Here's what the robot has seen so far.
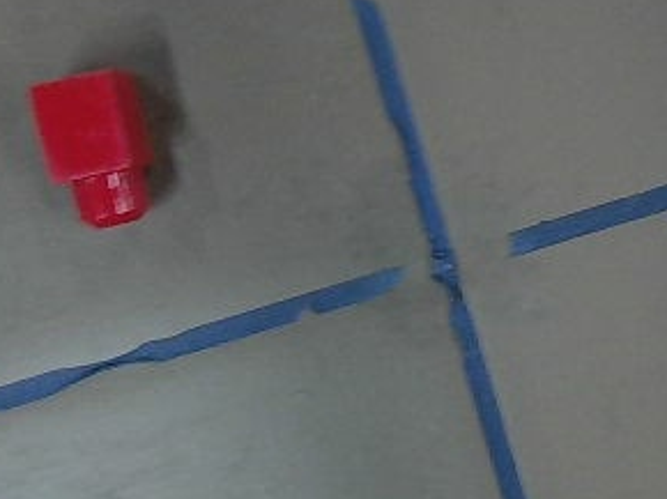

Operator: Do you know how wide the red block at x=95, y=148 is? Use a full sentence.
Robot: The width of the red block at x=95, y=148 is 4.0 cm.
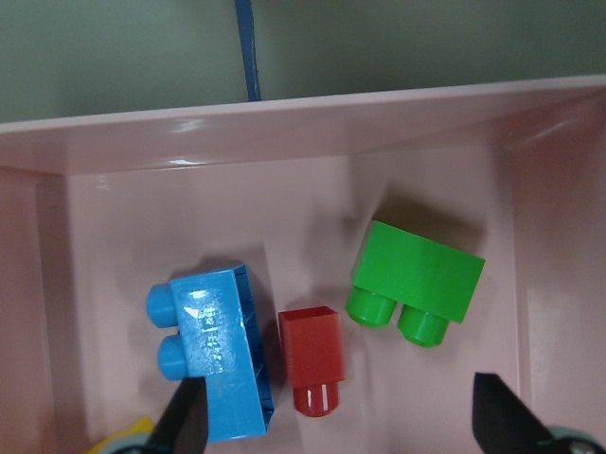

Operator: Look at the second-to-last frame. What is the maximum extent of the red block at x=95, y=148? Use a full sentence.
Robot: Taking its longest dimension, the red block at x=95, y=148 measures about 5.7 cm.
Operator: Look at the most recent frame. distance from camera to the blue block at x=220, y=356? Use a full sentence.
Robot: The distance from the camera to the blue block at x=220, y=356 comes out to 24.5 cm.
